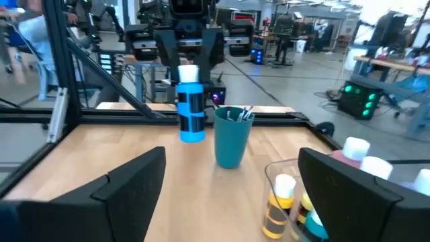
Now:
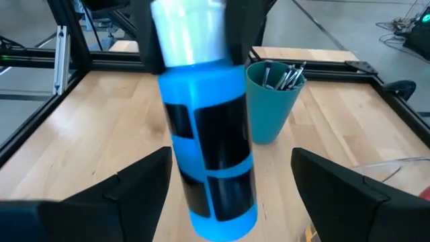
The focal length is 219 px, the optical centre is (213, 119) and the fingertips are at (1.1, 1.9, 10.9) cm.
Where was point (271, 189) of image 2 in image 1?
[240, 198]
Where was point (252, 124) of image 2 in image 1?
[220, 151]
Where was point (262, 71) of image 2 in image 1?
[225, 112]
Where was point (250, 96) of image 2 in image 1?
[217, 128]
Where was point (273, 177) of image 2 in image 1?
[240, 190]
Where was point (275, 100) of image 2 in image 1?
[234, 129]
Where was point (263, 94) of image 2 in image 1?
[226, 125]
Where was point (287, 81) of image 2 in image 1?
[243, 117]
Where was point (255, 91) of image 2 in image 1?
[220, 124]
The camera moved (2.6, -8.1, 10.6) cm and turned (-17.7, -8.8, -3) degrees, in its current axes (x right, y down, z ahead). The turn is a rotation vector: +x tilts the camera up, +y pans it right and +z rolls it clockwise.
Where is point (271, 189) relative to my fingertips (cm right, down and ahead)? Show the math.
In image 1: (240, 198)
Lens distortion: small
Corrected for the turn = (240, 198) rotated by (17.7, 8.8, 3) degrees = (270, 130)
Parallax in y = 130 - 189 = -59 px
Pixels from centre = 130 - 119 = 11 px
Depth = (focal length * move down - pixels from centre * move ahead) / parallax = (219 * (-8.1) - 11 * 10.6) / (-59) = (-1773.9 - 116.6) / (-59) = -1890.5 / (-59) = 32.0 cm
Right of the camera = (x - centre x) * depth / focal length = (271 - 213) * 32.0 / 219 = 8.5 cm
Down from the camera = (y - centre y) * depth / focal length = (189 - 119) * 32.0 / 219 = 10.2 cm
Offset = (right, down, depth) - fingertips = (8.5, 10.2, 32.0) - (1.1, 1.9, 10.9) = (7.4, 8.3, 21.1) cm
Between the fingers? no
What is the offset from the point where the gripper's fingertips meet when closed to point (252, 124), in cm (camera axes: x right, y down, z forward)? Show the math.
In image 1: (220, 151)
Lens distortion: small
Corrected for the turn = (220, 151) rotated by (17.7, 8.8, 3) degrees = (255, 84)
Parallax in y = 84 - 124 = -40 px
Pixels from centre = 84 - 119 = -35 px
Depth = (focal length * move down - pixels from centre * move ahead) / parallax = (219 * (-8.1) - (-35) * 10.6) / (-40) = (-1773.9 - (-371)) / (-40) = -1402.9 / (-40) = 35.1 cm
Right of the camera: about 6.1 cm
Down from the camera: about 0.7 cm
Offset = (right, down, depth) - fingertips = (6.1, 0.7, 35.1) - (1.1, 1.9, 10.9) = (5.0, -1.2, 24.2) cm
Between the fingers? no
